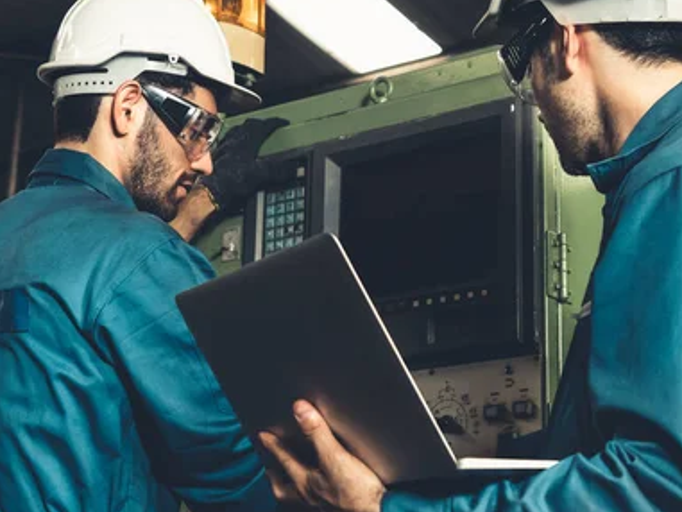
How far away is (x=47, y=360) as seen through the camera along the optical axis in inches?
83.5

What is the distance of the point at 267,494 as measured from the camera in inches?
89.3

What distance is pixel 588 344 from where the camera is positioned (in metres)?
1.97

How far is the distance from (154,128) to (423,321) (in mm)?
577

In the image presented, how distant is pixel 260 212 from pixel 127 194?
0.59m

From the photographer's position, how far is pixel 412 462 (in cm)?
173

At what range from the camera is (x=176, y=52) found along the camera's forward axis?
8.40 feet

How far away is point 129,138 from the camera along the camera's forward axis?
248cm

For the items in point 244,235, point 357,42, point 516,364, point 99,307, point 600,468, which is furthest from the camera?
point 357,42

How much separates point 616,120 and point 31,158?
810 cm

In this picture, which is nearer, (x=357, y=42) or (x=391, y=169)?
(x=391, y=169)

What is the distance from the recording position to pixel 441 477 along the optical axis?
173 centimetres

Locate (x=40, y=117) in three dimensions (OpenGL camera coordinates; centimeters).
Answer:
(-180, 83, -895)

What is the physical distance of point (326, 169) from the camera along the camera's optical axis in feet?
9.35

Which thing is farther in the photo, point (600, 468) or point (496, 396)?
point (496, 396)

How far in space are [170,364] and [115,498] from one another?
0.20m

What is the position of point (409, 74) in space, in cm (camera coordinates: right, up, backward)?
(13, 35, -287)

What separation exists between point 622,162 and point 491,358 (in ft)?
2.44

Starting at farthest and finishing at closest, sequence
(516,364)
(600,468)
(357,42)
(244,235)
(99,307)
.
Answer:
(357,42) > (244,235) > (516,364) > (99,307) > (600,468)

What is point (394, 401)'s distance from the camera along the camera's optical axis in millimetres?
1677

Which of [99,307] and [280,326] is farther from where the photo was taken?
[99,307]

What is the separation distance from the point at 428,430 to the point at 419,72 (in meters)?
1.28

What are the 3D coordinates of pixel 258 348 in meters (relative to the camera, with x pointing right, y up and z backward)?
(-0.10, -0.11, -1.79)
